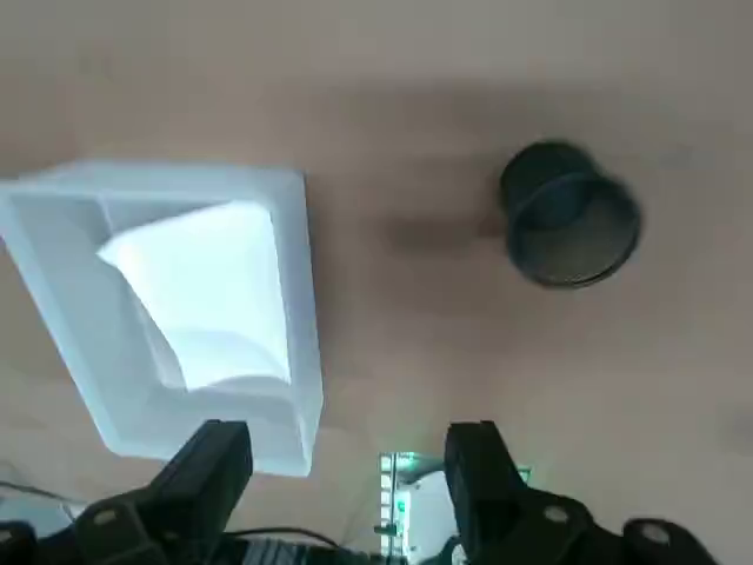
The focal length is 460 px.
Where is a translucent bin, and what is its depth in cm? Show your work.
Location: (301, 305)
Edge pixels: (42, 320), (315, 320)
Apparent size = 315 - 42 = 273 px
Physical size ≈ 25.5 cm
Depth = focal length · physical size / apparent size = 460 · 25.5 / 273 = 43.0 cm
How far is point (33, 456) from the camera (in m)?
0.74
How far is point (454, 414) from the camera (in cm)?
56.0
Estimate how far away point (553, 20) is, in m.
0.33
